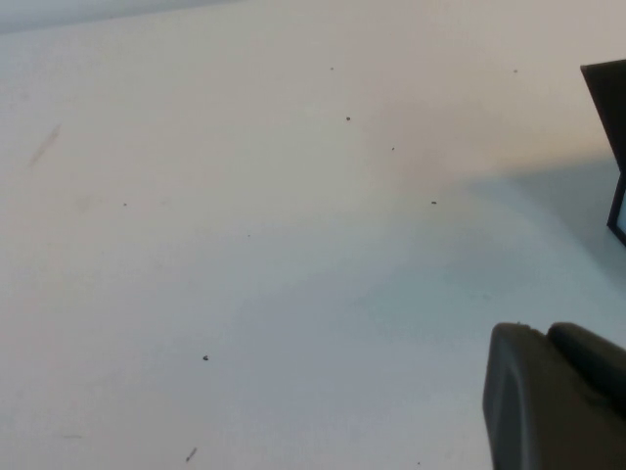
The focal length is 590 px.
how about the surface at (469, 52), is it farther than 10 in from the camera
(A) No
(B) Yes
B
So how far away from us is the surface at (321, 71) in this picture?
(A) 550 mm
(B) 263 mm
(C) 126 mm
A
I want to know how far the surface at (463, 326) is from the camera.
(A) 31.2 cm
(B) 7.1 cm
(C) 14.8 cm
A
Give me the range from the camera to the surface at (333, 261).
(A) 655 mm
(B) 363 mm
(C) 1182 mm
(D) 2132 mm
B
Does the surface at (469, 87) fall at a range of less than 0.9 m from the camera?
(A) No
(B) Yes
B
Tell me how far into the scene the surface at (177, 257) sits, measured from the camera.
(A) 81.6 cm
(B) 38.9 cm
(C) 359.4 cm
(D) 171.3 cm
B
